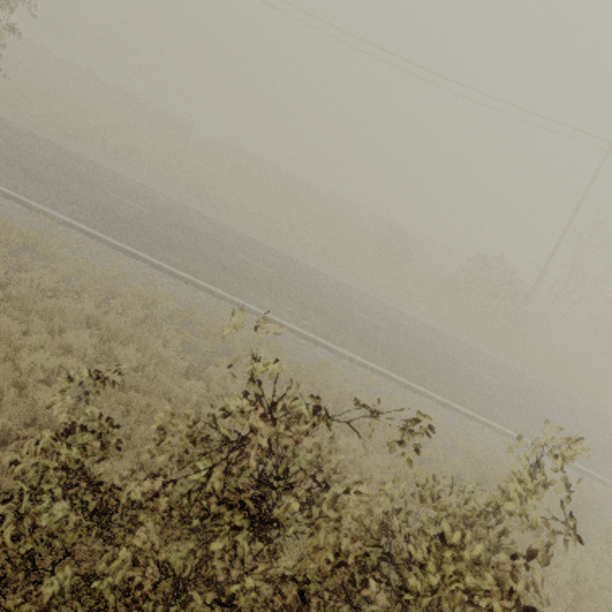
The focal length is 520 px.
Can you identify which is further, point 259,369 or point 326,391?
point 326,391

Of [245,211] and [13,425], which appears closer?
[13,425]

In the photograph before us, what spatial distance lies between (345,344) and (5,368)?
9755 millimetres

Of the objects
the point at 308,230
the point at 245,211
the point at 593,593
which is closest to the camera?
the point at 593,593

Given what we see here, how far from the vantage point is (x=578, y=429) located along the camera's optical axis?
760 inches

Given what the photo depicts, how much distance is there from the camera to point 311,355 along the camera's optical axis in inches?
631

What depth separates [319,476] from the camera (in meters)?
11.2

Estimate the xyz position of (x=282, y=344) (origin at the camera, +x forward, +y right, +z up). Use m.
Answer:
(15.86, -0.59, -1.02)

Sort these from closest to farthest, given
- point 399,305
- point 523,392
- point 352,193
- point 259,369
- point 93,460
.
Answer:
point 259,369 < point 93,460 < point 523,392 < point 399,305 < point 352,193

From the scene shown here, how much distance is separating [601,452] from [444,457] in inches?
327

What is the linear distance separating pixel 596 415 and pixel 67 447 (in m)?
22.5

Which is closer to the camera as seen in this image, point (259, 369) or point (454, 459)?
point (259, 369)

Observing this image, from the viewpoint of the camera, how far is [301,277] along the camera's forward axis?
21.1m

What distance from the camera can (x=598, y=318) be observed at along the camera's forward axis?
94.0ft

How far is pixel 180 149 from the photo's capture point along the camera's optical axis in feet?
108

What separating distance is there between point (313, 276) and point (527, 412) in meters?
9.88

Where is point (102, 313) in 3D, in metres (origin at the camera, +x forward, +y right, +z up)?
(12.94, -4.56, -0.05)

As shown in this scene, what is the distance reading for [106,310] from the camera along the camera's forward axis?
43.0 feet

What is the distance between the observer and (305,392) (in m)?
13.6
